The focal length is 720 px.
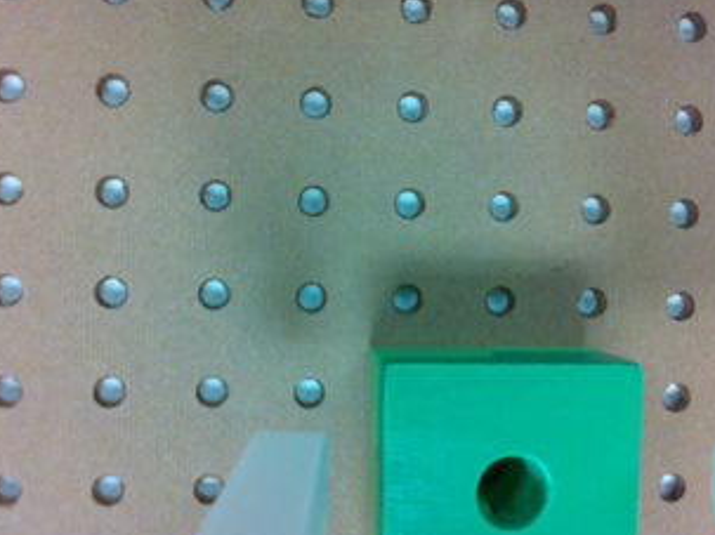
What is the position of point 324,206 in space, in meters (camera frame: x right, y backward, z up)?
(-0.008, -0.181, 0.015)

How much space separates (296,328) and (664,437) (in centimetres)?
10.0

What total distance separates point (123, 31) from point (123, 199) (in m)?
0.04

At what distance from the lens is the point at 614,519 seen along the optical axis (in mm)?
158

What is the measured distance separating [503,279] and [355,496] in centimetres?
6.6

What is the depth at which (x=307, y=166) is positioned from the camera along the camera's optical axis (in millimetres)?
178

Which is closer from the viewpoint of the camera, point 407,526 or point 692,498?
point 407,526

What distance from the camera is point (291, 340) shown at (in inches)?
7.06

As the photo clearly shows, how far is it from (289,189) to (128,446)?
0.241ft

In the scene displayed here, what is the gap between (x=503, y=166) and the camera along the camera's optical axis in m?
0.18

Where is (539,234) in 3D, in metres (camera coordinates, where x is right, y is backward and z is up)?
(0.046, -0.185, 0.008)

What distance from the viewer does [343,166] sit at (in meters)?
0.18

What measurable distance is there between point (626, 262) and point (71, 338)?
13.9 cm

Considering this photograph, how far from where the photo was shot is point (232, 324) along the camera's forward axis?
0.583 ft

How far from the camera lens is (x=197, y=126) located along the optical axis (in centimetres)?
17.5

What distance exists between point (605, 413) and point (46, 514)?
0.13 metres

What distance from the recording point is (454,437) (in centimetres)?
15.4

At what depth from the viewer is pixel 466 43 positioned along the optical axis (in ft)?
0.59

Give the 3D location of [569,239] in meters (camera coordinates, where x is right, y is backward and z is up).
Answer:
(0.054, -0.185, 0.007)
